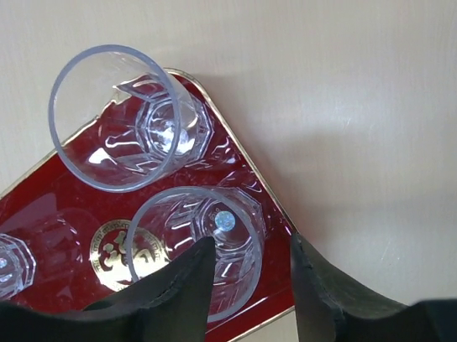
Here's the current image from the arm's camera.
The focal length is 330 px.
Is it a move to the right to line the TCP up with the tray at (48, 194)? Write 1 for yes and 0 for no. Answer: 0
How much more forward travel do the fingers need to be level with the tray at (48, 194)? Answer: Around 75 mm to go.
